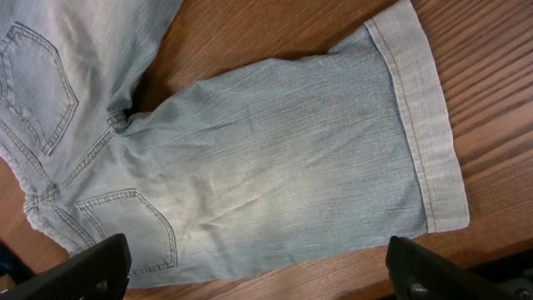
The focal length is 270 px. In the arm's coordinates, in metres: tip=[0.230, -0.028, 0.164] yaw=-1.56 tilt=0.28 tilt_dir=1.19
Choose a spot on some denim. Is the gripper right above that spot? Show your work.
Denim: pixel (287, 163)
Spot straight below the gripper: (312, 129)
Offset right in the image ~ -0.022 m
Offset up in the image ~ -0.038 m
Image right, in the arm's axes = (cos(yaw), sin(yaw)) = (cos(-1.56), sin(-1.56)) = (0.011, -1.000)
Image up, in the arm's axes = (-sin(yaw), cos(yaw)) = (1.000, 0.011)
Move = offset right * image right + offset up * image up = -0.022 * (0.011, -1.000) + (-0.038) * (1.000, 0.011) = (-0.038, 0.022) m
New position = tip + move = (0.230, -0.028) + (-0.038, 0.022) = (0.192, -0.006) m
Length of the move = sqrt((-0.038)**2 + 0.022**2) = 0.044 m
Lined up (within 0.02 m)? 0.044 >= 0.02, so no
